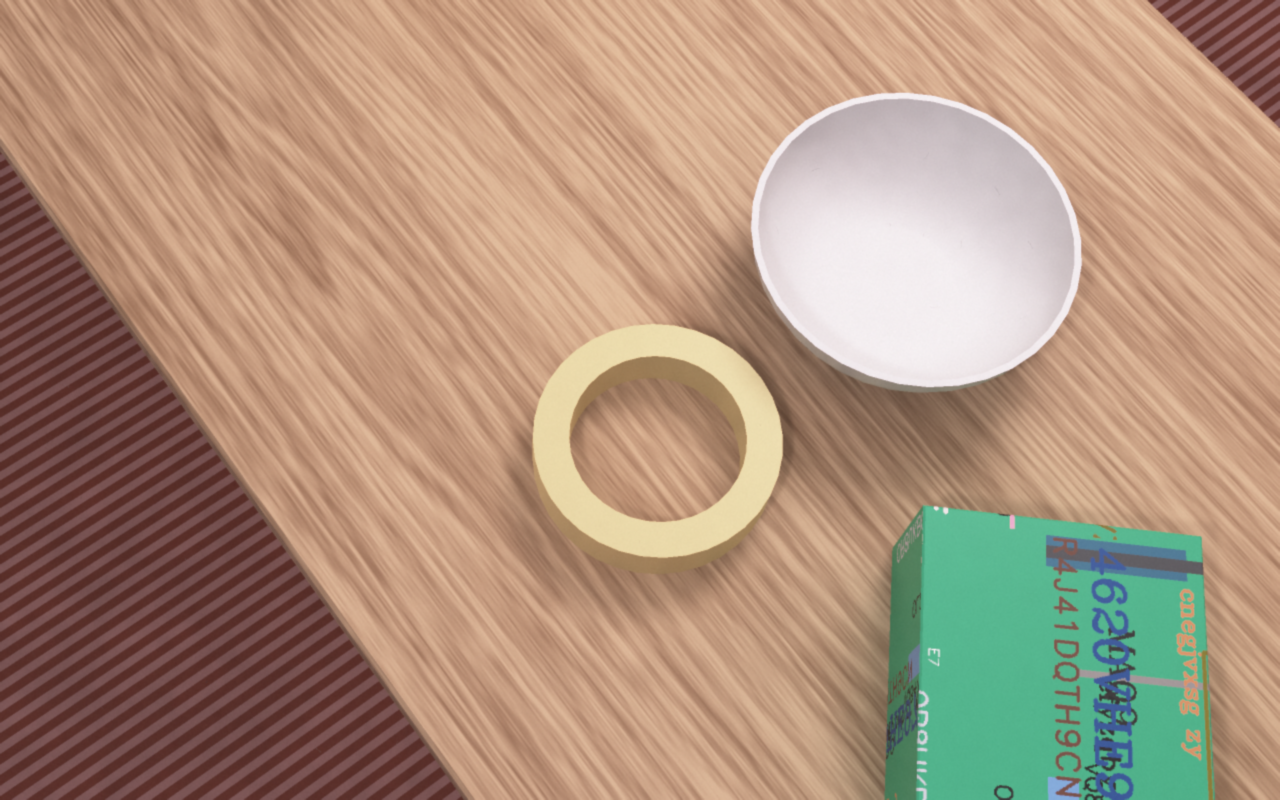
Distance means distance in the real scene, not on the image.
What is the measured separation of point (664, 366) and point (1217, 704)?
10.85 inches

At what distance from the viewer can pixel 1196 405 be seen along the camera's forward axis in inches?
28.09

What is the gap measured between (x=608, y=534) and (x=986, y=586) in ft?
0.504

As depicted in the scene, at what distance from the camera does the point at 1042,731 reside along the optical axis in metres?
0.590

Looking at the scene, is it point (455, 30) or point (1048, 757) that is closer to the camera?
point (1048, 757)

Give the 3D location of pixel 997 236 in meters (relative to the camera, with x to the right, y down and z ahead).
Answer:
(0.166, -0.076, 0.725)

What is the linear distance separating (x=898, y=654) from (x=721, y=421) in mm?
130

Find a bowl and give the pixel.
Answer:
[915,242]

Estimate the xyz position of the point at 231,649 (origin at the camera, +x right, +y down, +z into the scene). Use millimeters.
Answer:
(-326, 199, 1244)

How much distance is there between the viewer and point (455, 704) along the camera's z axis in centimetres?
63.8

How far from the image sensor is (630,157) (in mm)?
745

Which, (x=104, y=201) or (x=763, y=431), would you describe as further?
(x=104, y=201)

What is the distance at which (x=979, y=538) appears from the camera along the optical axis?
0.619 m

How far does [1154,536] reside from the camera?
62.4cm

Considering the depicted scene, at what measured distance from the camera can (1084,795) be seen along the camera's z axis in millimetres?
582

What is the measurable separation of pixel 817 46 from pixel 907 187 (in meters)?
0.094

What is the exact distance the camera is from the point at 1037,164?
2.303 feet

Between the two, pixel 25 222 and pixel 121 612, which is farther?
pixel 25 222
